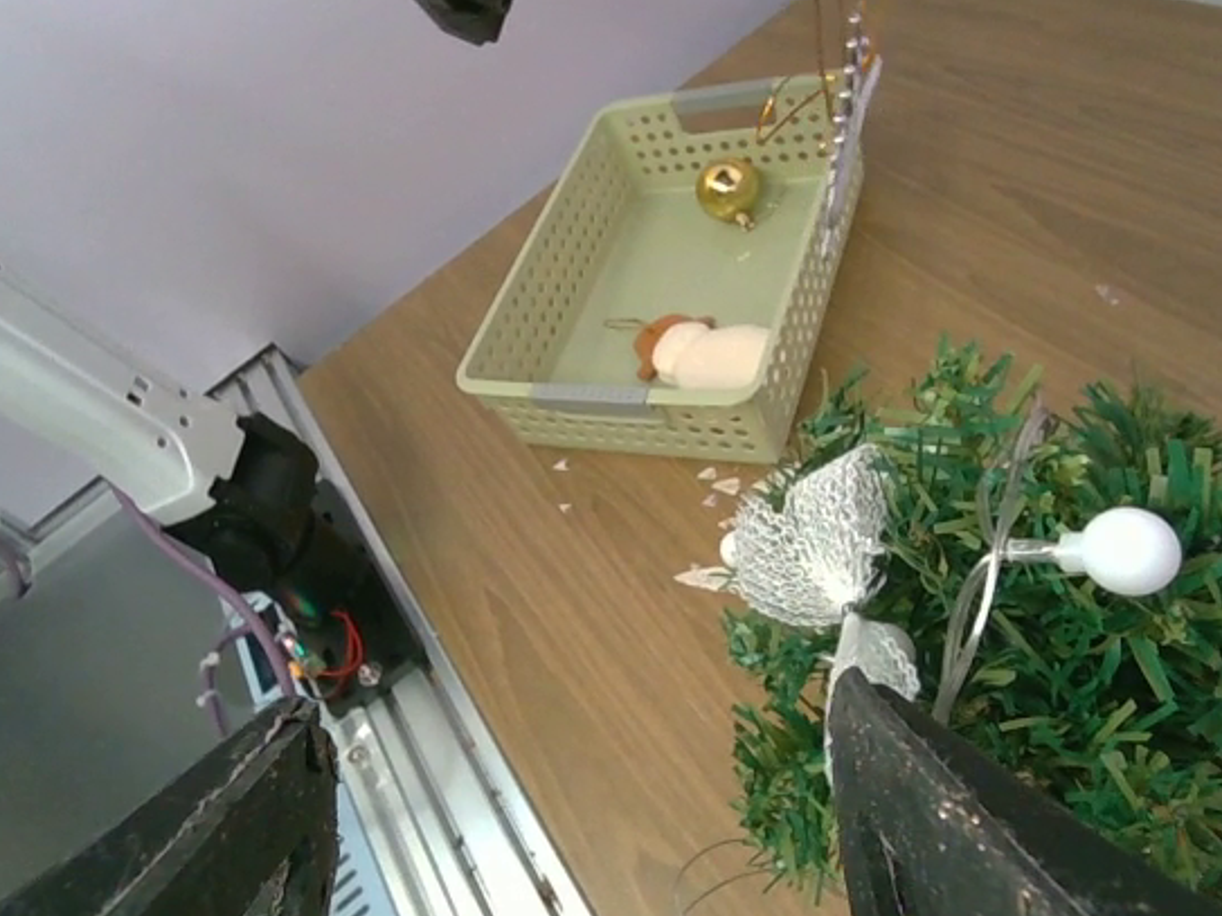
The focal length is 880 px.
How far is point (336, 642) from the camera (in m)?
0.57
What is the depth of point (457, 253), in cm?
87.6
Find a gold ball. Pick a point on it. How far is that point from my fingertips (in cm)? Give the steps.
Where the fingertips would meet: pixel (581, 738), depth ≈ 9.6 cm
Gold ball: pixel (725, 185), depth ≈ 65.9 cm
Forward = object depth − fingertip depth = 65.9 − 9.6 = 56.3 cm
Right of the fingertips ≈ 11.1 cm
Down from the fingertips ≈ -22.0 cm
Distance = √(forward² + right² + down²) = √(56.3² + 11.1² + (-22.0)²) = 61.5 cm
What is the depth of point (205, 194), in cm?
72.9
